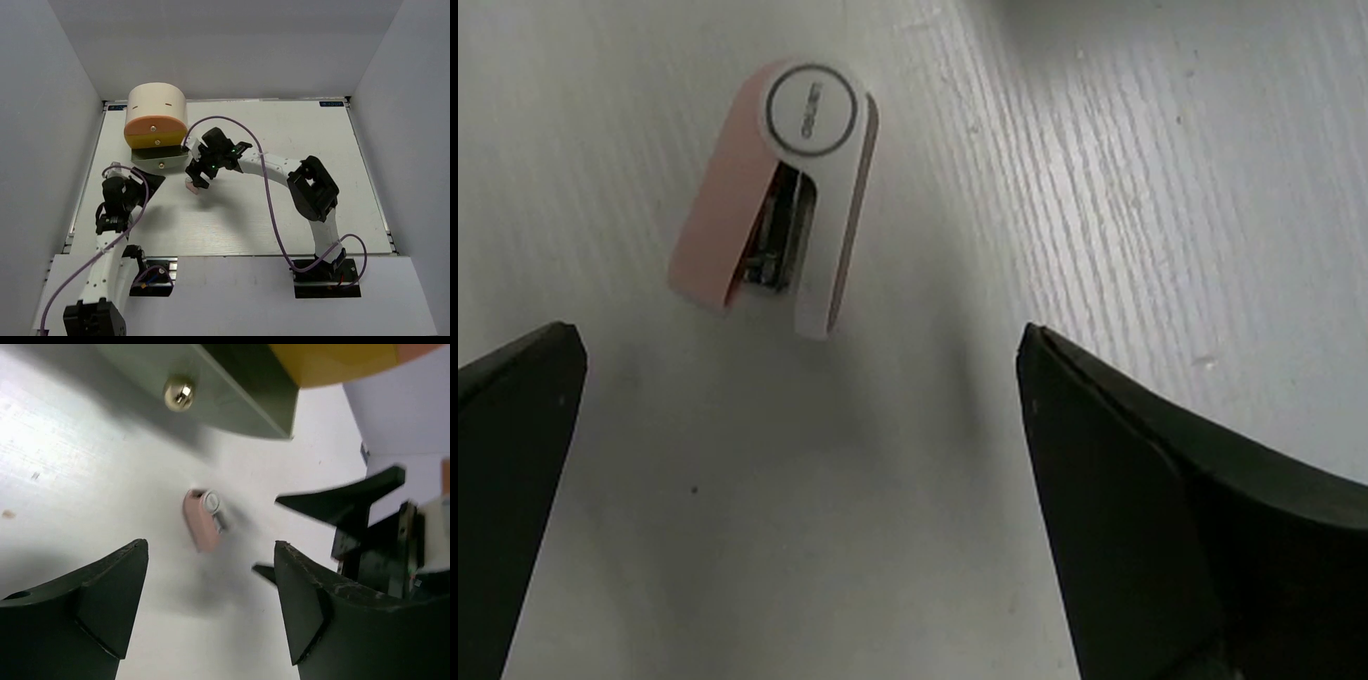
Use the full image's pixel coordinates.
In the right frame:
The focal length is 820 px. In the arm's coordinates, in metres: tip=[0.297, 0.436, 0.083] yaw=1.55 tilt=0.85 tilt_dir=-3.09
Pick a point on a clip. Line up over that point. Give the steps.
Clip: at (777, 210)
Where the gripper would land: (821, 316)
Offset right in the image ≈ -0.011 m
Offset up in the image ≈ 0.025 m
Image right, in the arm's axes = (cos(yaw), sin(yaw)) = (cos(1.55), sin(1.55)) = (0.021, 1.000)
Image up, in the arm's axes = (-sin(yaw), cos(yaw)) = (-1.000, 0.021)
Move = offset right × image right + offset up × image up = -0.011 × (0.021, 1.000) + 0.025 × (-1.000, 0.021) = (-0.025, -0.010) m
Goal = tip + move = (0.297, 0.436) + (-0.025, -0.010) = (0.272, 0.426) m
Distance to move = √((-0.025)² + (-0.010)²) = 0.027 m
Lined up before moving (within 0.02 m)? 0.027 ≥ 0.02, so no
